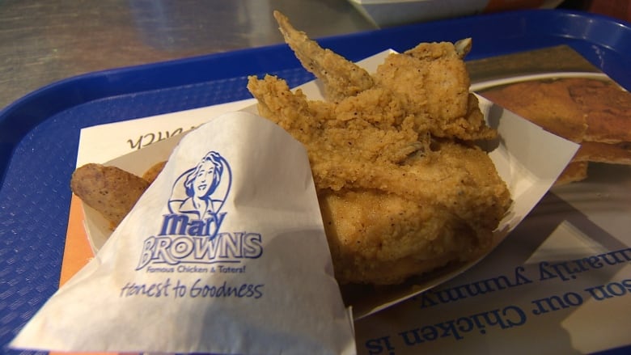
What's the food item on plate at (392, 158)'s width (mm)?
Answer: About 124 mm
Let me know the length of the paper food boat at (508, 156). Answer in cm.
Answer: About 20.1 cm
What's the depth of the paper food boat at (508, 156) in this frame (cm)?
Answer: About 26.9 cm
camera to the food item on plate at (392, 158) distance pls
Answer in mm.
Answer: About 234 mm
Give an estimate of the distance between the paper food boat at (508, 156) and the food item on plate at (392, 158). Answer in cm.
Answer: About 6.7 cm
